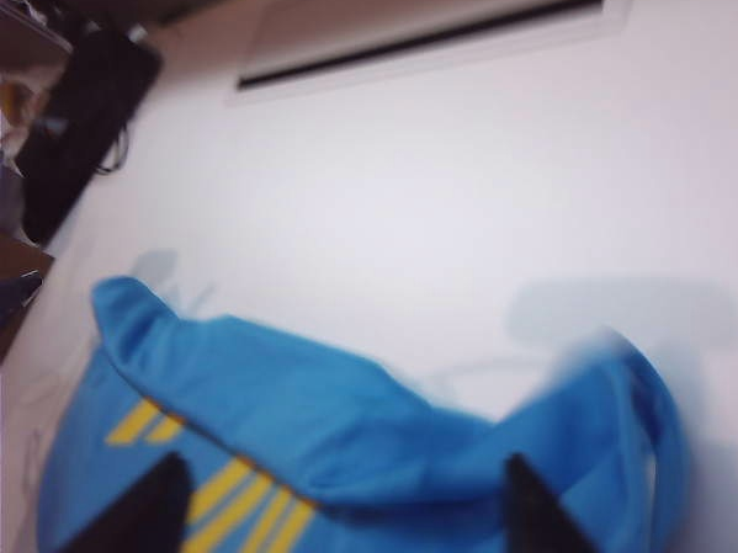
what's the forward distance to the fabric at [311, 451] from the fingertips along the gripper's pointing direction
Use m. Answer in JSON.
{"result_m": 0.110}
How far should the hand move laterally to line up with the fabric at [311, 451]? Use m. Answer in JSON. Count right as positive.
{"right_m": -0.035}
